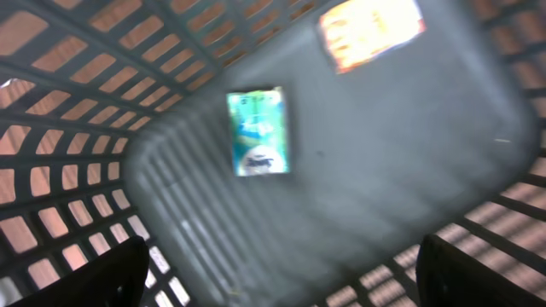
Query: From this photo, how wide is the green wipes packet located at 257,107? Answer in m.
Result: 0.048 m
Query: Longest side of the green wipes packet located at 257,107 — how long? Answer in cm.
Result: 7.3 cm
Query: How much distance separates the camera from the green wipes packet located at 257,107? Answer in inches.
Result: 9.5 in
